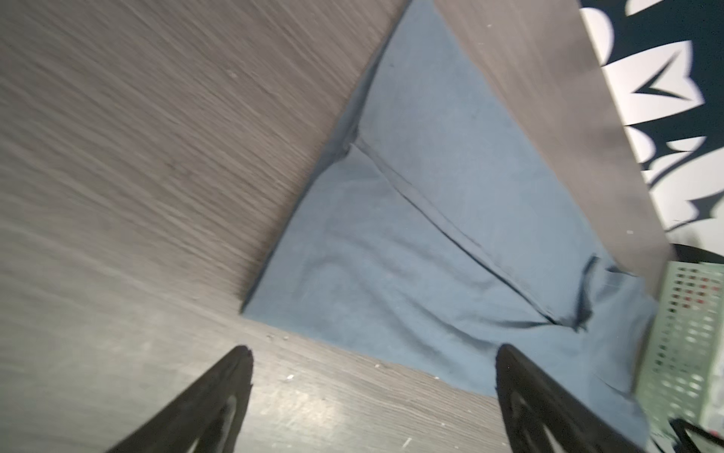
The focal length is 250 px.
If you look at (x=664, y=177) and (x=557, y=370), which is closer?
(x=557, y=370)

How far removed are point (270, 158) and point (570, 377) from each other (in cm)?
47.8

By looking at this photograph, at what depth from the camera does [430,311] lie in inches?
8.91

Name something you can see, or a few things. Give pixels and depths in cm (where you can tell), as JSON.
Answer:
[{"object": "blue shirt", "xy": [431, 235], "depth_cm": 22.0}, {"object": "basket", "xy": [681, 333]}]

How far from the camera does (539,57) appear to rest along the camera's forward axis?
28.6 cm

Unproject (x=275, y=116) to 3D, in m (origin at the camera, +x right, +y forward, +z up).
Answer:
(-0.059, 0.158, 0.059)

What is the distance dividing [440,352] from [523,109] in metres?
0.25

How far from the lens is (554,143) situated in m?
0.31

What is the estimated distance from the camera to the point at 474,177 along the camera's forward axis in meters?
0.24

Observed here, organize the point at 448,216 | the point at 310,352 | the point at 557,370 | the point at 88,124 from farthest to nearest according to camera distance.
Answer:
1. the point at 557,370
2. the point at 448,216
3. the point at 310,352
4. the point at 88,124

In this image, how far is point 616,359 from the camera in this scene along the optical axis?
442 mm

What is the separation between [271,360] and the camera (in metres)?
0.17

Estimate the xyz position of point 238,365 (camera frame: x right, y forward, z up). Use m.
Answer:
(-0.045, 0.087, -0.048)

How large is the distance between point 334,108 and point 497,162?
6.89 inches

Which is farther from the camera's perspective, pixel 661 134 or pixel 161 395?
pixel 661 134

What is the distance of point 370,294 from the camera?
0.637ft

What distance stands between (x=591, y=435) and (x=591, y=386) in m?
0.50

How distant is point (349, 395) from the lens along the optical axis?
0.19m
